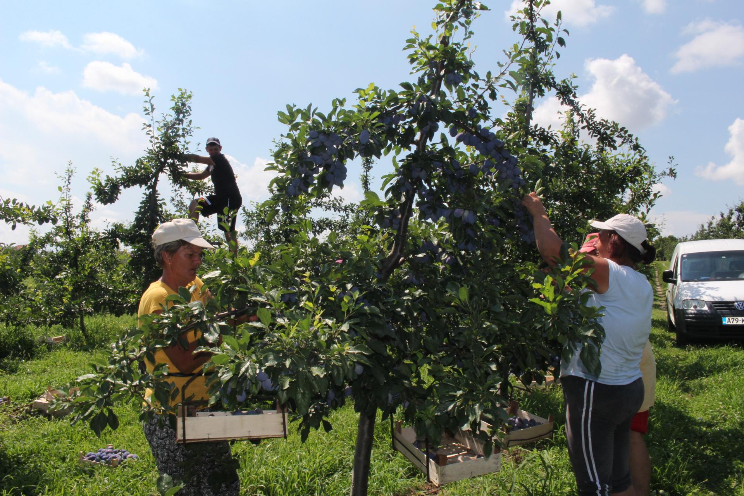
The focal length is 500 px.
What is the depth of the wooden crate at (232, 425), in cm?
173.3
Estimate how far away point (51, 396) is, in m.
4.398
